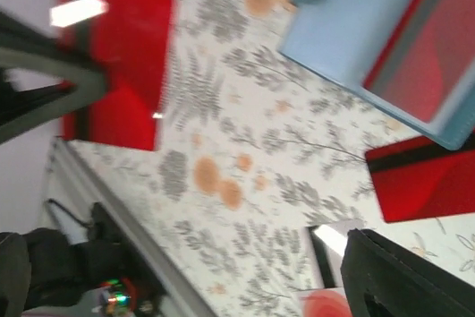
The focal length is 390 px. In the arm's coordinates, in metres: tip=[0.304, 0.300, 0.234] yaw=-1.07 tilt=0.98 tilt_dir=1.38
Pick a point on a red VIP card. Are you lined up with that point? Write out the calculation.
Red VIP card: pixel (434, 181)
Spot straight below the gripper: (468, 193)
Offset right in the picture ~ -0.018 m
Offset up in the picture ~ 0.006 m
Picture right, in the arm's axes = (cos(yaw), sin(yaw)) = (cos(-1.07), sin(-1.07)) = (0.480, -0.877)
Picture up, in the arm's axes = (-sin(yaw), cos(yaw)) = (0.877, 0.480)
Move = offset right * picture right + offset up * picture up = -0.018 * (0.480, -0.877) + 0.006 * (0.877, 0.480) = (-0.003, 0.019) m
New position = tip + move = (0.304, 0.300) + (-0.003, 0.019) = (0.301, 0.319) m
Distance to move = sqrt((-0.003)**2 + 0.019**2) = 0.019 m
Lined up (within 0.02 m)? 0.019 < 0.02, so yes
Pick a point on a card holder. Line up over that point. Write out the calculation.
Card holder: pixel (415, 29)
Spot straight below the gripper: (468, 193)
Offset right in the picture ~ -0.017 m
Offset up in the picture ~ 0.108 m
Picture right, in the arm's axes = (cos(yaw), sin(yaw)) = (cos(-1.07), sin(-1.07)) = (0.480, -0.877)
Picture up, in the arm's axes = (-sin(yaw), cos(yaw)) = (0.877, 0.480)
Move = offset right * picture right + offset up * picture up = -0.017 * (0.480, -0.877) + 0.108 * (0.877, 0.480) = (0.087, 0.067) m
New position = tip + move = (0.304, 0.300) + (0.087, 0.067) = (0.391, 0.367) m
Distance to move = sqrt(0.087**2 + 0.067**2) = 0.110 m
Lined up before moving (within 0.02 m)? 0.110 >= 0.02, so no
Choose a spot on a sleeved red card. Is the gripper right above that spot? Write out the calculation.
Sleeved red card: pixel (457, 11)
Spot straight below the gripper: (468, 193)
Offset right in the picture ~ 0.008 m (measured parallel to the ground, though from here the point appears left of the landing spot)
Offset up in the picture ~ 0.112 m
Picture right, in the arm's axes = (cos(yaw), sin(yaw)) = (cos(-1.07), sin(-1.07)) = (0.480, -0.877)
Picture up, in the arm's axes = (-sin(yaw), cos(yaw)) = (0.877, 0.480)
Move = offset right * picture right + offset up * picture up = 0.008 * (0.480, -0.877) + 0.112 * (0.877, 0.480) = (0.102, 0.047) m
New position = tip + move = (0.304, 0.300) + (0.102, 0.047) = (0.406, 0.347) m
Distance to move = sqrt(0.102**2 + 0.047**2) = 0.112 m
Lined up (within 0.02 m)? 0.112 >= 0.02, so no
